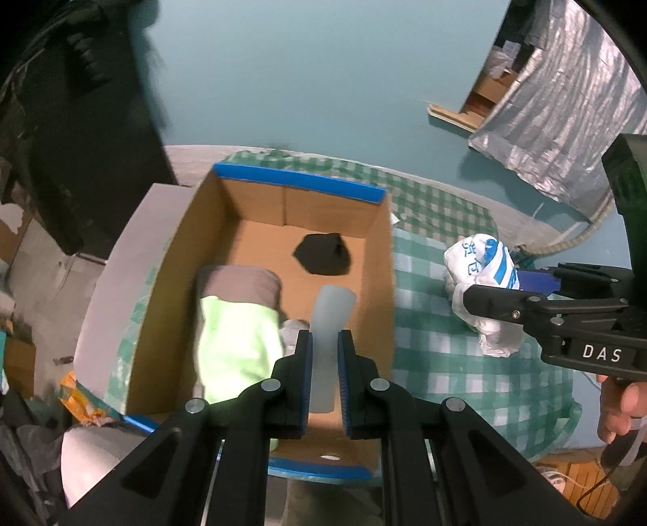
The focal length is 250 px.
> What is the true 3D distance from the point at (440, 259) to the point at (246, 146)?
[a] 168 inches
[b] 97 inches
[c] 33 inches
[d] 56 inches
[c] 33 inches
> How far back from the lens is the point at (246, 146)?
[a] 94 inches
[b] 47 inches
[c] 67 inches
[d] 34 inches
[d] 34 inches
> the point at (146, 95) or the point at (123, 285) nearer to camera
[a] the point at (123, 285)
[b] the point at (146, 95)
[a] the point at (123, 285)
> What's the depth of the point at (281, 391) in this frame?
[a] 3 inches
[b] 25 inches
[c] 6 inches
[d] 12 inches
[a] 3 inches
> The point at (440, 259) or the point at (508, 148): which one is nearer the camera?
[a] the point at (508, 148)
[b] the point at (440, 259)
[b] the point at (440, 259)
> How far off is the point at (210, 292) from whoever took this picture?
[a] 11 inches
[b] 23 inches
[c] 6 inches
[a] 11 inches
